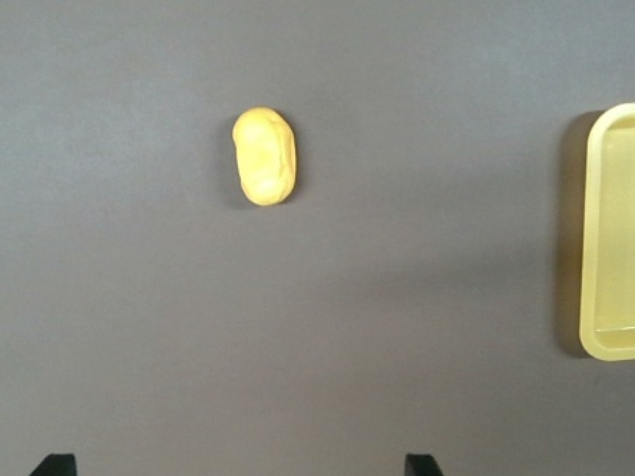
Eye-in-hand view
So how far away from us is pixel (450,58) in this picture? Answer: I'd say 56.9 centimetres.
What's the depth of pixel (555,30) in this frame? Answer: Somewhere near 57.1 centimetres.
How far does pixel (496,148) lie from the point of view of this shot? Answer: About 58.3 centimetres from the camera.
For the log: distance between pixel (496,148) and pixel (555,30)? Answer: Roughly 12.1 centimetres in a straight line.
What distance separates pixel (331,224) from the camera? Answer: Maybe 58.6 centimetres.
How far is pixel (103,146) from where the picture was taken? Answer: Estimated at 56.4 centimetres.
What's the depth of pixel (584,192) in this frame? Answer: 59.4 centimetres from the camera.
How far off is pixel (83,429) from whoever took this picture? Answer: Looks like 60.5 centimetres.
